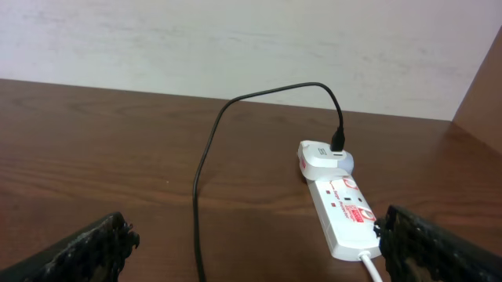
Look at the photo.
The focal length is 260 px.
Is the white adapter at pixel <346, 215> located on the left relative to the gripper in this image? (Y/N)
N.
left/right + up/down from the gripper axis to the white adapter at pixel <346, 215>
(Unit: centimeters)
11.4 cm right; 13.3 cm down.
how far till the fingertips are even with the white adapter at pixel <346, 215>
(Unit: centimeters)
16.3 cm.
